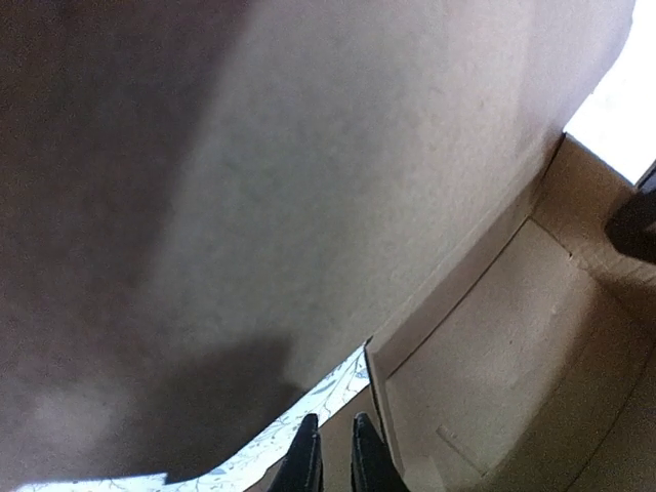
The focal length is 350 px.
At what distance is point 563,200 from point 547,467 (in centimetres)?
11.1

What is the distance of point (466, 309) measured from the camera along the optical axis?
5.61 inches

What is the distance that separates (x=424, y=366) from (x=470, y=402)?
2.5 cm

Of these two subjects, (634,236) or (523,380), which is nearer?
(634,236)

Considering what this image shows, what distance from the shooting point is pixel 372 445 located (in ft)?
0.235

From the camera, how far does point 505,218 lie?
117mm

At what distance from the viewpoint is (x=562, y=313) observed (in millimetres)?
131

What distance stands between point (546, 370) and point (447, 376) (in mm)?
45

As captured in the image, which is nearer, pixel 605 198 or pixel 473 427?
pixel 605 198

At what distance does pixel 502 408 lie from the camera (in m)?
0.121

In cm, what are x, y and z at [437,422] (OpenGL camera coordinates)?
(4.4, -7.3, -12.5)

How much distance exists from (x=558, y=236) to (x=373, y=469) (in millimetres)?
133

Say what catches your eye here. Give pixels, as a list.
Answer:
- paper box [308,205]

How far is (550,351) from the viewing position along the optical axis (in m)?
0.126

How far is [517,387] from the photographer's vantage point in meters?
0.123

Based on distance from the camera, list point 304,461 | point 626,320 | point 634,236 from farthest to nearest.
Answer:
point 626,320
point 634,236
point 304,461

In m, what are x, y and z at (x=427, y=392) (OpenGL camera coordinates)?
(0.041, -0.061, -0.132)

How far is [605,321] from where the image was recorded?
4.87 inches
